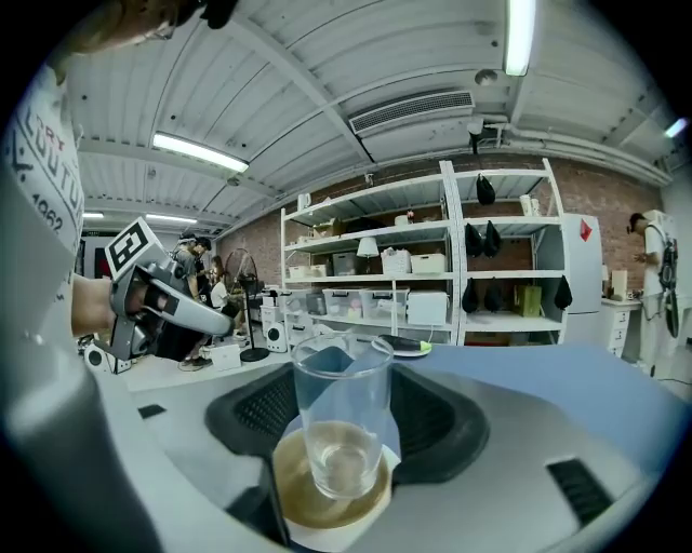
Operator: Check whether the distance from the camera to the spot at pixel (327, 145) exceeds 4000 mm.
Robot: no
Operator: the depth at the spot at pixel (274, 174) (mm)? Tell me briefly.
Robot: Looking through the camera, the spot at pixel (274, 174) is about 2372 mm away.
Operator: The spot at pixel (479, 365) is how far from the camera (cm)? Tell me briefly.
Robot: The distance between the lens and the spot at pixel (479, 365) is 30.7 cm.
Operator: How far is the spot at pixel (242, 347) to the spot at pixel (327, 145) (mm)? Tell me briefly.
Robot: Straight-line distance, the spot at pixel (242, 347) to the spot at pixel (327, 145): 3177 mm.
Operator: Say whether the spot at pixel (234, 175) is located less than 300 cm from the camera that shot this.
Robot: yes
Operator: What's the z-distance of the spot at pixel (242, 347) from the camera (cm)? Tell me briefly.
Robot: The estimated depth of the spot at pixel (242, 347) from the camera is 216.0 cm.
